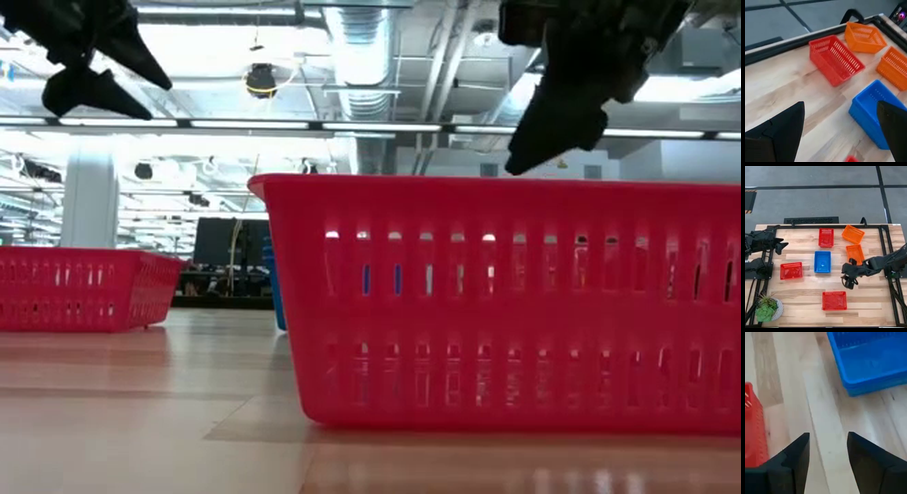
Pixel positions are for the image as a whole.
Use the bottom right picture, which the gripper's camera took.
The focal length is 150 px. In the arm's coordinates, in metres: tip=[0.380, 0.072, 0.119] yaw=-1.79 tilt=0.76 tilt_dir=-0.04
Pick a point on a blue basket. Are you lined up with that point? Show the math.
Blue basket: pixel (890, 356)
Where the gripper would land if it went straight down: (835, 456)
Gap right in the picture ≈ 0.108 m
Gap up in the picture ≈ 0.170 m
Picture right, in the arm's axes = (cos(yaw), sin(yaw)) = (cos(-1.79), sin(-1.79)) = (-0.217, -0.976)
Picture up, in the arm's axes = (-sin(yaw), cos(yaw)) = (0.976, -0.217)
Move = gap right × picture right + gap up × picture up = 0.108 × (-0.217, -0.976) + 0.170 × (0.976, -0.217) = (0.142, -0.142) m
Target = tip + move = (0.380, 0.072) + (0.142, -0.142) = (0.522, -0.070) m
Length of the move = √(0.142² + (-0.142)²) = 0.201 m
Lined up (within 0.02 m)? 0.201 ≥ 0.02, so no
